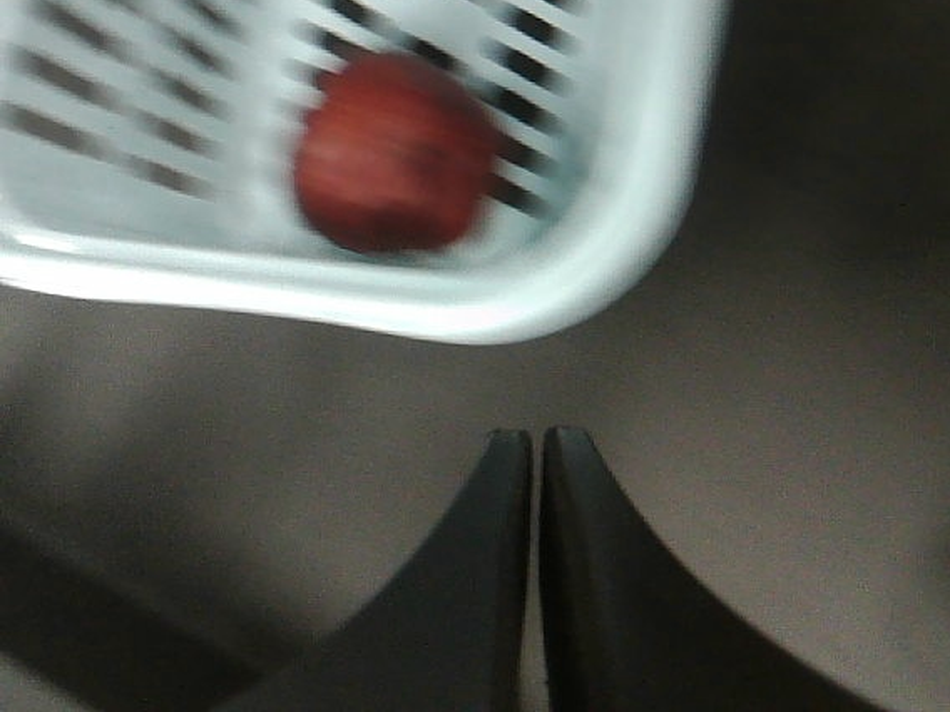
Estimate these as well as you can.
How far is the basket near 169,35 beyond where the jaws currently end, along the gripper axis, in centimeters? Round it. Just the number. 19
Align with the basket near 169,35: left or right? left
